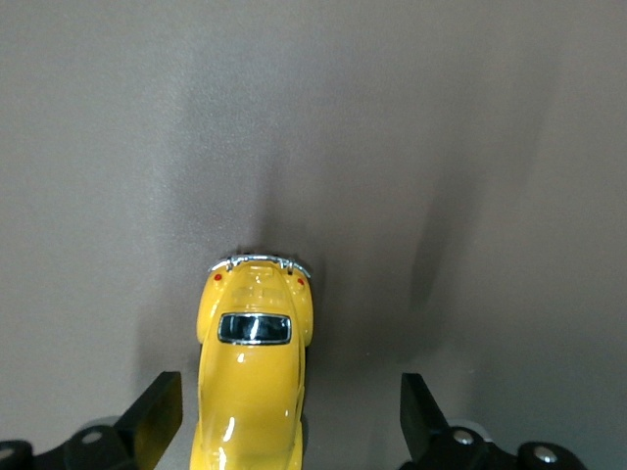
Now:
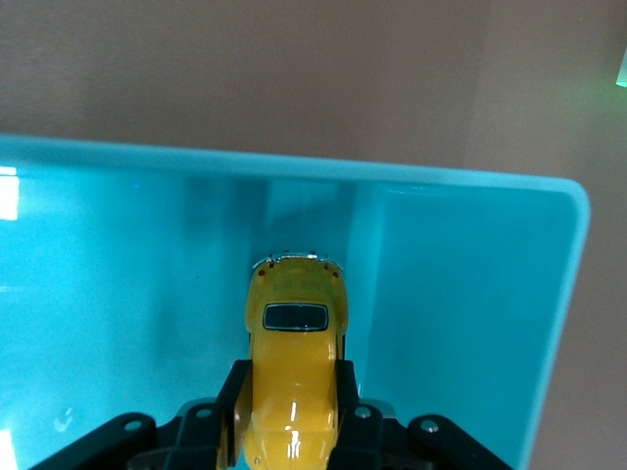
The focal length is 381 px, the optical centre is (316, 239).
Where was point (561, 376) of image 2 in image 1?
out of view
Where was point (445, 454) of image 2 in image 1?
on the gripper
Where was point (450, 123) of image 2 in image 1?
out of view
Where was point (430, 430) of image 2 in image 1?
on the gripper
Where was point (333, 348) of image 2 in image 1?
moved
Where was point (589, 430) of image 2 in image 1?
out of view
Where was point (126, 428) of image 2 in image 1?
on the gripper
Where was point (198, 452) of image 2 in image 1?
on the gripper
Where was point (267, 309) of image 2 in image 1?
moved
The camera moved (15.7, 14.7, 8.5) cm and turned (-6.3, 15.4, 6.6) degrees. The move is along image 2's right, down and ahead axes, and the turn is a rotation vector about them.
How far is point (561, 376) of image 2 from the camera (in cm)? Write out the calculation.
Same point in image 1: out of view, so can't triangulate
Estimated depth: about 31.1 cm
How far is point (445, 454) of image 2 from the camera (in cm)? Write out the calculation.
Same point in image 1: it moves with the camera, so can't triangulate
Estimated depth: about 9.6 cm
